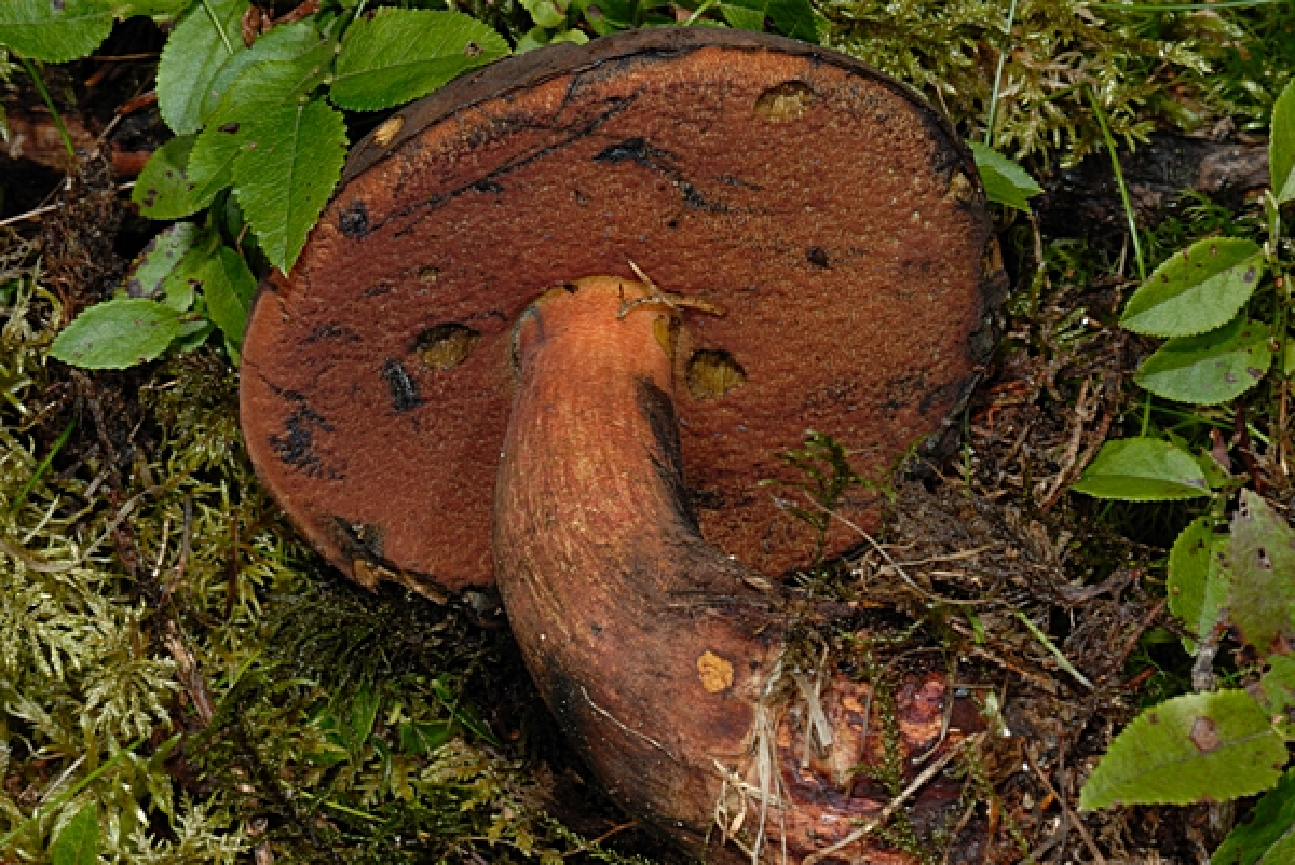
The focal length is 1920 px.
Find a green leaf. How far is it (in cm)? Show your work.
Pixel: (1190, 753)
Opposite edges: (1084, 784), (1280, 736)
Apparent size = √((1280 − 1084)² + (784 − 736)²) = 202 px
Real size ≈ 2.7 cm
Distance from the camera = focal length × real size ÷ apparent size = 1920 × 2.7 ÷ 202 = 25.7 cm
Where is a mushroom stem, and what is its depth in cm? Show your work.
Pixel: (659, 600)
Opposite edges: (521, 320), (780, 855)
Apparent size = √((780 − 521)² + (855 − 320)²) = 594 px
Real size ≈ 8.6 cm
Distance from the camera = focal length × real size ÷ apparent size = 1920 × 8.6 ÷ 594 = 27.8 cm
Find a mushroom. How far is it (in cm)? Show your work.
Pixel: (637, 391)
Opposite edges: (566, 48), (728, 850)
Apparent size = √((728 − 566)² + (850 − 48)²) = 818 px
Real size ≈ 12.7 cm
Distance from the camera = focal length × real size ÷ apparent size = 1920 × 12.7 ÷ 818 = 29.8 cm
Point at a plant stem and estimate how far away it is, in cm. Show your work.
Pixel: (1121, 184)
Opposite edges: (1091, 89), (1144, 281)
Apparent size = √((1144 − 1091)² + (281 − 89)²) = 199 px
Real size ≈ 3.6 cm
Distance from the camera = focal length × real size ÷ apparent size = 1920 × 3.6 ÷ 199 = 34.7 cm
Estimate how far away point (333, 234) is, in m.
0.288
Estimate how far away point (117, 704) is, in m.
0.345
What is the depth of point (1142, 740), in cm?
25.4
